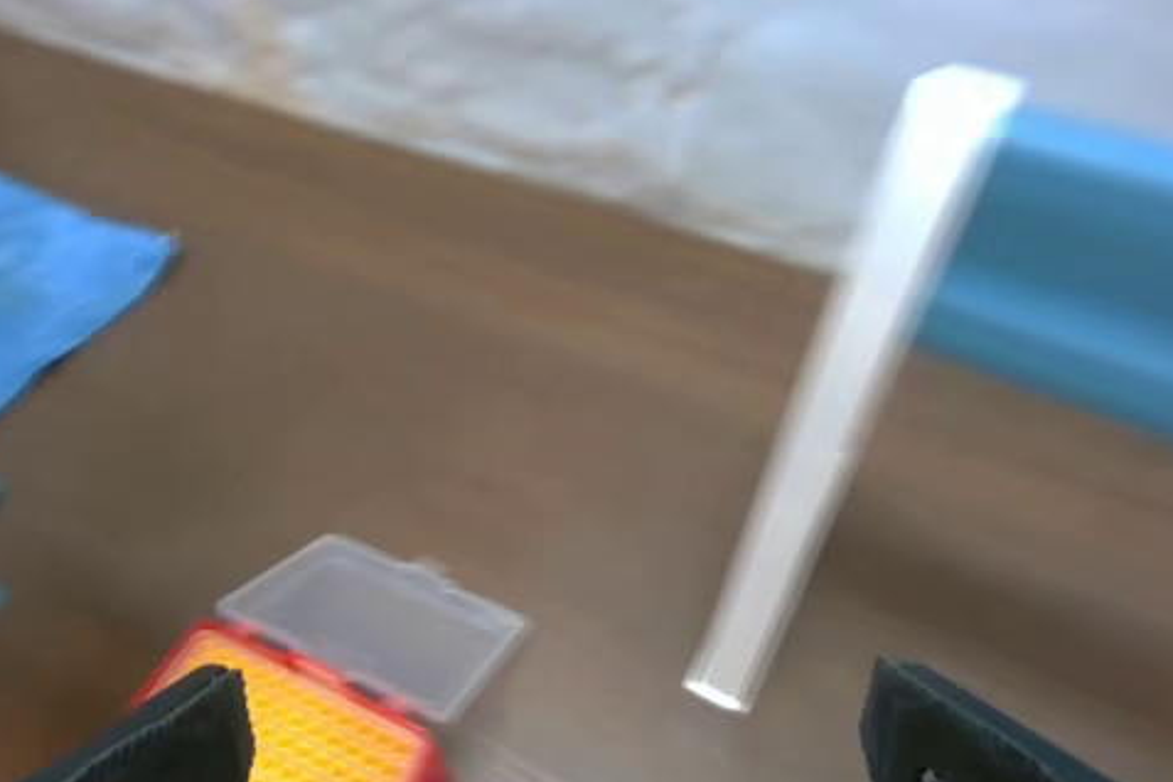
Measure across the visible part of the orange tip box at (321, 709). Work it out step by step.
Actual size ≈ 13.0 cm
Edge pixels: (188, 635), (444, 777)
Apparent size = √((444 - 188)² + (777 - 635)²) = 293 px
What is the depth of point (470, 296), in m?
0.556
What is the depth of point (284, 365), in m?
0.527
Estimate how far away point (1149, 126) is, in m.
0.414
